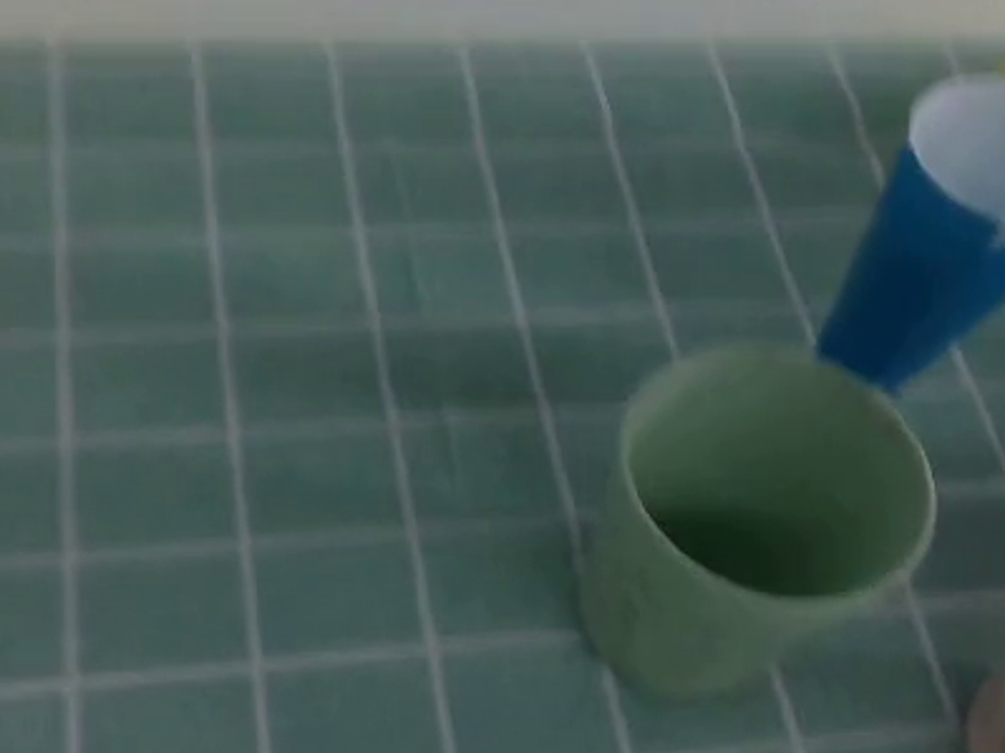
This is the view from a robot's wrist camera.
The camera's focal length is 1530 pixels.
the green cup grip opening: 0.099 metres
the green cup depth (from camera): 0.423 metres
